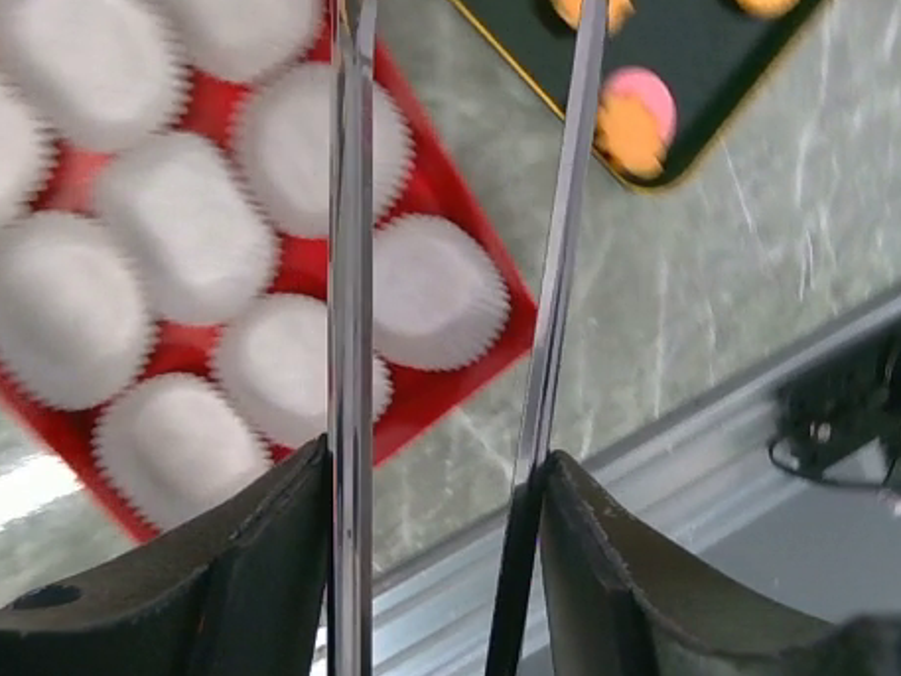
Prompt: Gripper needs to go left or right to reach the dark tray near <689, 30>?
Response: right

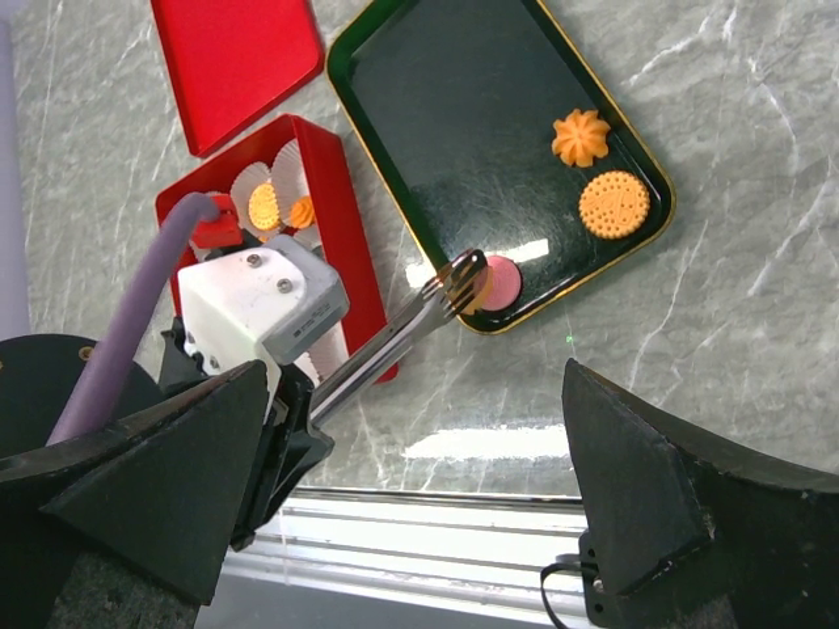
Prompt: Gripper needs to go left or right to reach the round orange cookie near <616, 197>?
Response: right

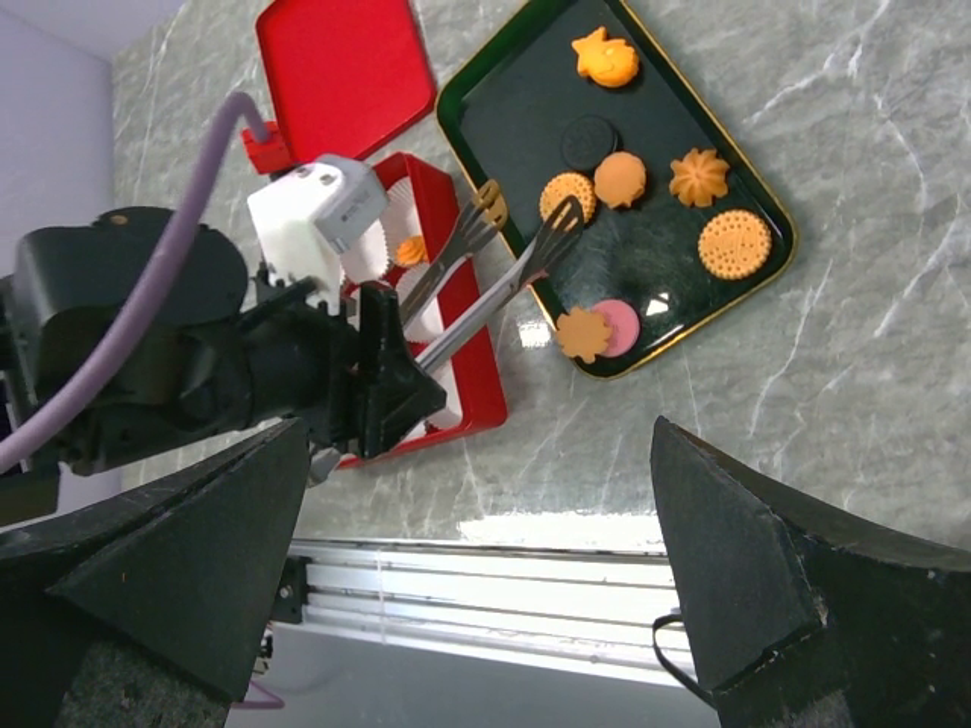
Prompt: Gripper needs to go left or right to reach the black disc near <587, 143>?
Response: right

